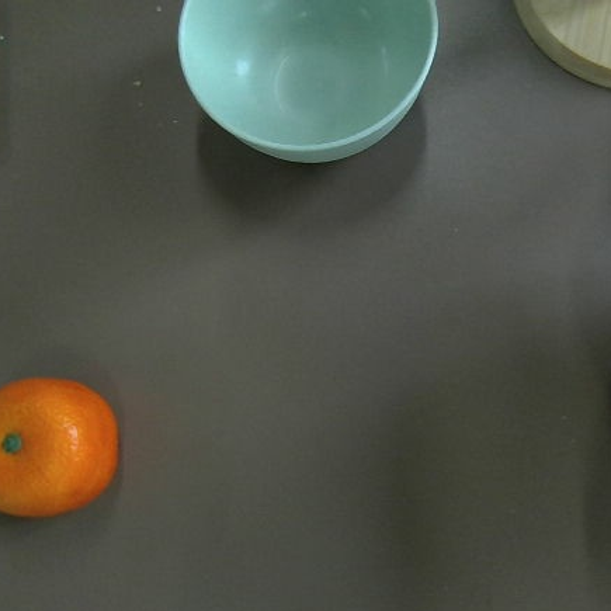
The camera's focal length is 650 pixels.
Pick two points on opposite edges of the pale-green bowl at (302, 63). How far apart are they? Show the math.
Real span ~ 12.3 cm
Opposite edges: (186, 82), (423, 82)
Apparent span = 423 - 186 = 237 px
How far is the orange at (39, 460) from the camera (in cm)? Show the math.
Real span ~ 6.9 cm
Opposite edges: (39, 378), (39, 517)
Apparent span = 517 - 378 = 139 px
Depth = focal length * real span / apparent span = 650 * 6.9 / 139 = 32.3 cm
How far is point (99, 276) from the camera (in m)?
0.384
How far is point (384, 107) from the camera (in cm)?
35.9
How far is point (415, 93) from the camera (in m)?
0.325
